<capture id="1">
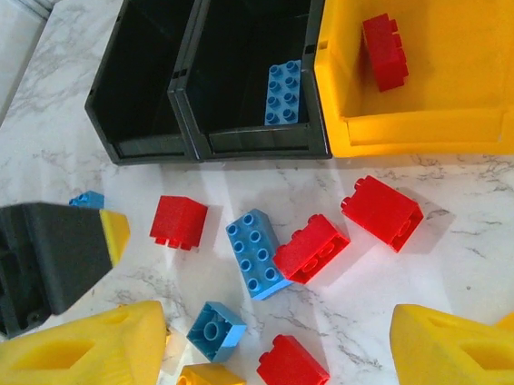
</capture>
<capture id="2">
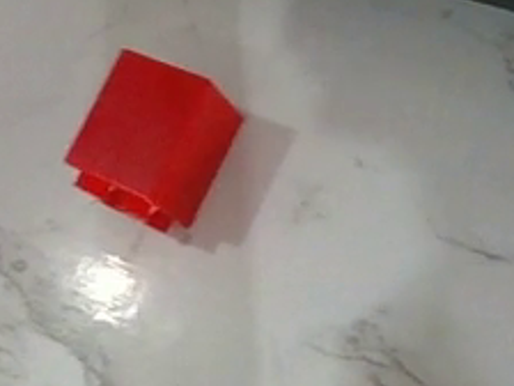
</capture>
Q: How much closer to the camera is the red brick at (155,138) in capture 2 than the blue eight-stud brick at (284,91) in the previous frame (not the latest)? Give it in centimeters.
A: 5.8 cm.
